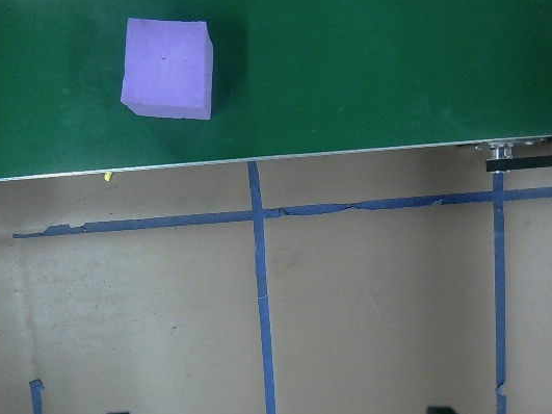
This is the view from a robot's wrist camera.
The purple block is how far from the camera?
about 14.0 inches
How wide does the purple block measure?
about 2.6 inches
